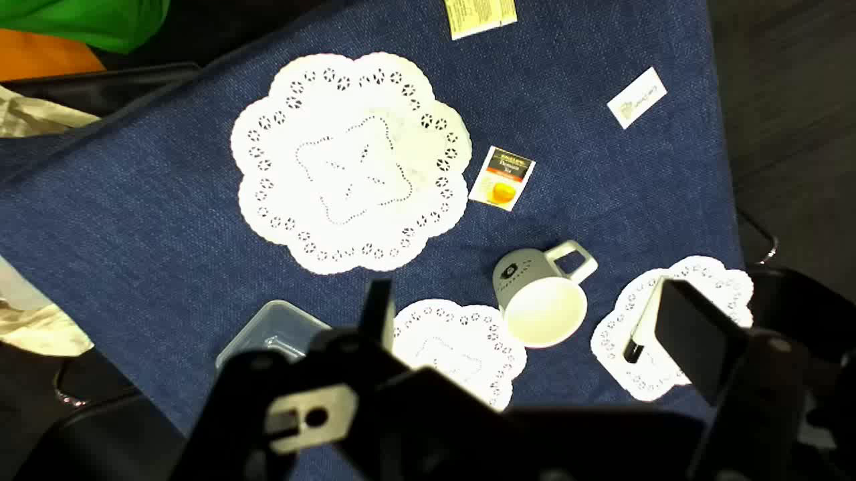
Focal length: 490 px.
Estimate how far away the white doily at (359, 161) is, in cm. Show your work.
Real size ≈ 24.3 cm
Endpoints: (240, 169), (471, 155)
Size in pixels = √((471 - 240)² + (169 - 155)²) = 231 px
Depth = focal length × real size / size in pixels = 490 × 24.3 / 231 = 51.5 cm
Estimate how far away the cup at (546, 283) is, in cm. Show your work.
Real size ≈ 10.8 cm
Endpoints: (541, 251), (557, 343)
Size in pixels = √((557 - 541)² + (343 - 251)²) = 93 px
Depth = focal length × real size / size in pixels = 490 × 10.8 / 93 = 56.9 cm
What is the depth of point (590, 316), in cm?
67.0
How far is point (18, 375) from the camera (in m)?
1.50
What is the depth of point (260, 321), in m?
0.58
